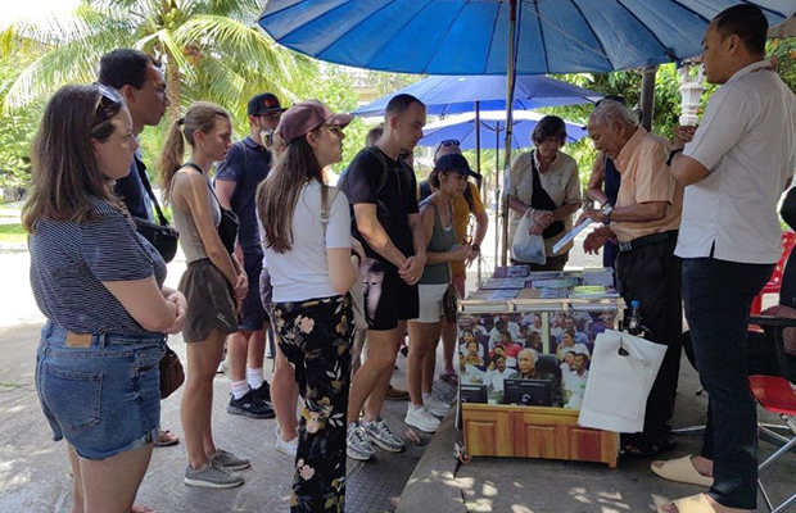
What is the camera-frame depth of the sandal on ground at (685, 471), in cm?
285.0
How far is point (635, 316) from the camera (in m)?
2.967
